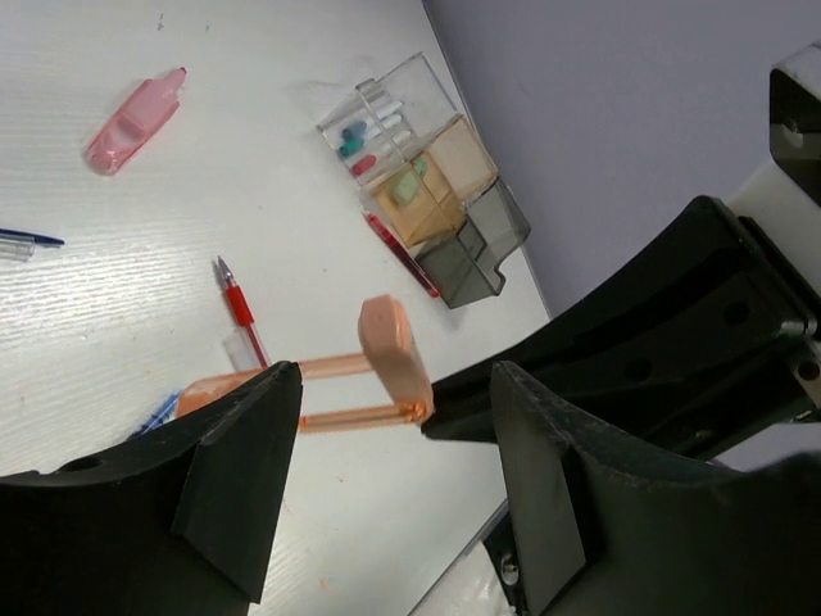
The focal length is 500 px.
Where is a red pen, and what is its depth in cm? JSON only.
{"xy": [375, 223], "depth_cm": 50.3}
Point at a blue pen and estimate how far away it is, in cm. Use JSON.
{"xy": [41, 240], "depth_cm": 28.1}
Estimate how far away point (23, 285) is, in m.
0.27
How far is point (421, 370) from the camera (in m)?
0.15
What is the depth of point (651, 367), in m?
0.17
